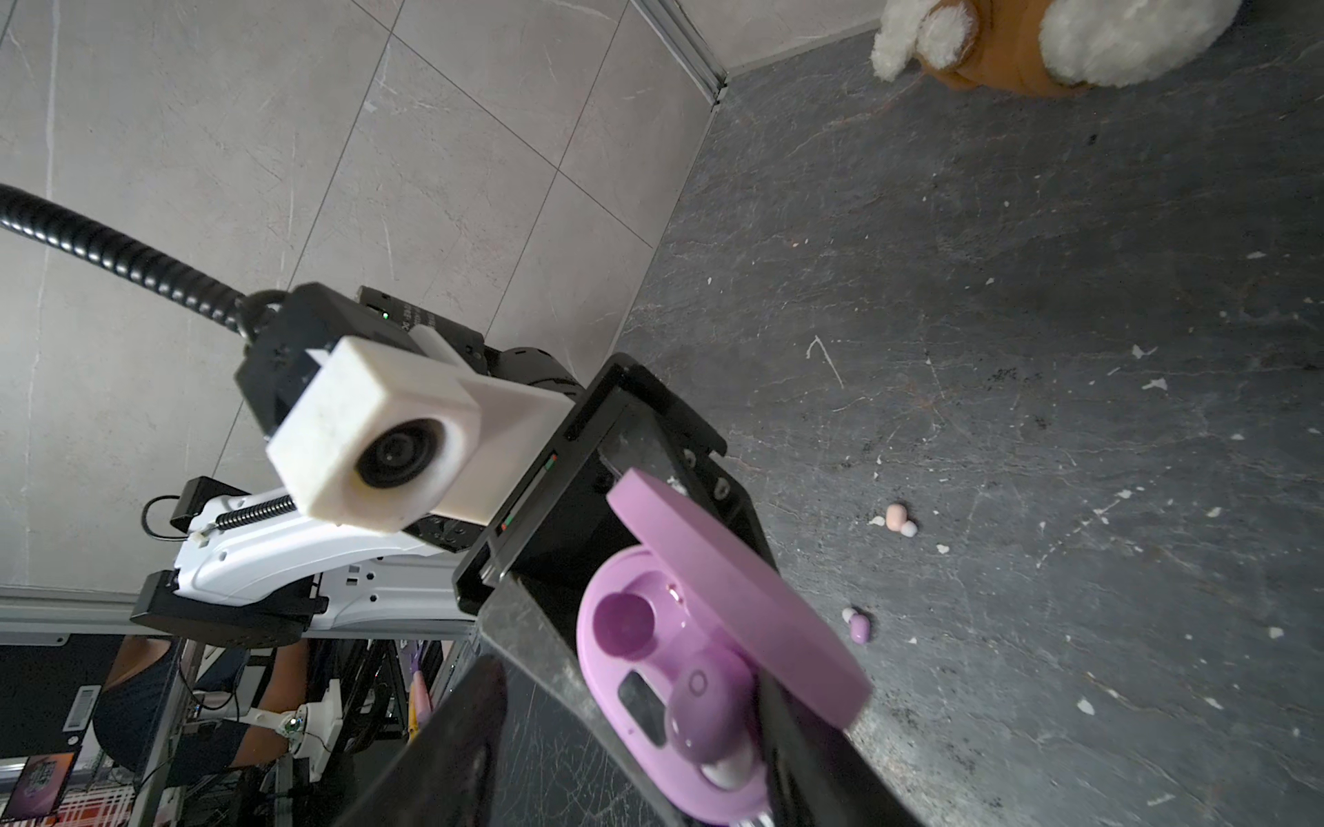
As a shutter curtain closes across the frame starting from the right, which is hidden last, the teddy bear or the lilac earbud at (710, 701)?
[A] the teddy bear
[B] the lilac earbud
[B] the lilac earbud
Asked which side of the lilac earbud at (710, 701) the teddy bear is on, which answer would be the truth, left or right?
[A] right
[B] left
[A] right
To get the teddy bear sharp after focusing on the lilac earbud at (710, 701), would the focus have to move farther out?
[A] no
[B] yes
[B] yes
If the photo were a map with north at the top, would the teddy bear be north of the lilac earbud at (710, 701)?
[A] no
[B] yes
[B] yes
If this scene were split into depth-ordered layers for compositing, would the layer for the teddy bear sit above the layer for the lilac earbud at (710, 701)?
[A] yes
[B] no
[B] no
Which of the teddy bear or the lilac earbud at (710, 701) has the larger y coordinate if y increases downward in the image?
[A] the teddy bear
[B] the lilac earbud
[B] the lilac earbud
